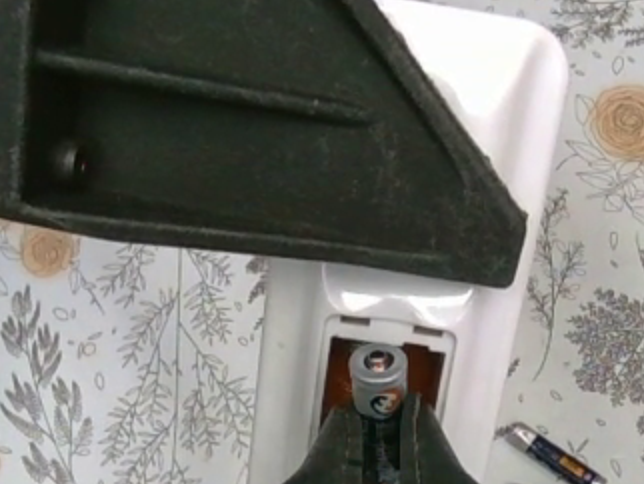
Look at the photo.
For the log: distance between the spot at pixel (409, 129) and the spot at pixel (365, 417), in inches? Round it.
About 2 inches apart.
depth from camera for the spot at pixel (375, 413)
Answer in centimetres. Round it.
Its depth is about 14 centimetres.
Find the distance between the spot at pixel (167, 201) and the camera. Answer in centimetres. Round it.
It's 13 centimetres away.
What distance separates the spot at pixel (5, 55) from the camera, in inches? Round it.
That's 4 inches.
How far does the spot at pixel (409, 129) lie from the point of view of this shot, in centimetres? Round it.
It's about 12 centimetres away.
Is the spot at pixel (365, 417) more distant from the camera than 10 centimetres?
Yes
